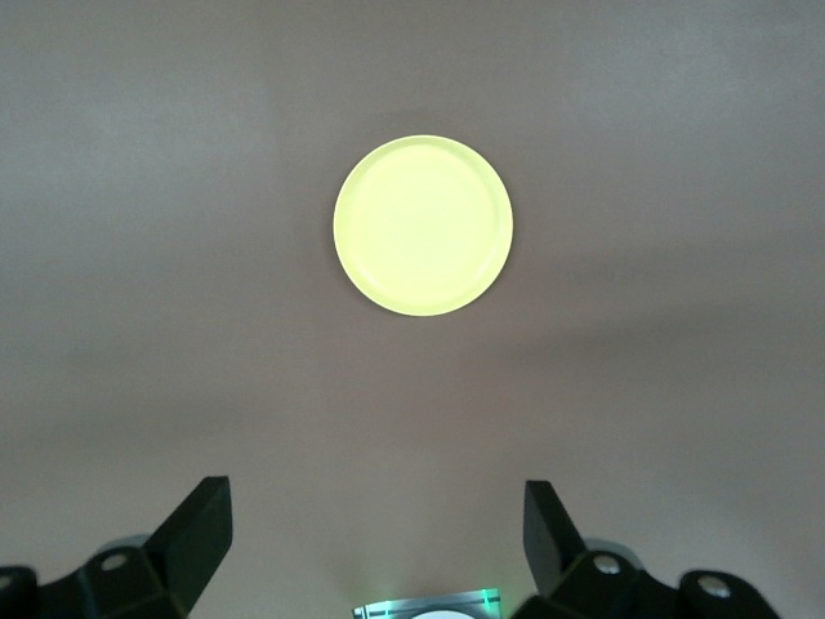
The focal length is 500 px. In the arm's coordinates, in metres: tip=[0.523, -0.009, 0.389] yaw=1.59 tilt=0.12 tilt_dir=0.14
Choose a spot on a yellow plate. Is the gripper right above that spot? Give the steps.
Yellow plate: pixel (422, 222)
Going straight down, the gripper lands at: (397, 284)
Offset right in the picture ≈ 0.027 m
Offset up in the picture ≈ 0.066 m
Picture right, in the arm's axes = (cos(yaw), sin(yaw)) = (cos(1.59), sin(1.59)) = (-0.019, 1.000)
Picture up, in the arm's axes = (-sin(yaw), cos(yaw)) = (-1.000, -0.019)
Move = offset right × picture right + offset up × picture up = 0.027 × (-0.019, 1.000) + 0.066 × (-1.000, -0.019) = (-0.067, 0.026) m
Target = tip + move = (0.523, -0.009) + (-0.067, 0.026) = (0.456, 0.017) m
Length of the move = √((-0.067)² + 0.026²) = 0.072 m
Lined up (within 0.02 m)? 0.072 ≥ 0.02, so no
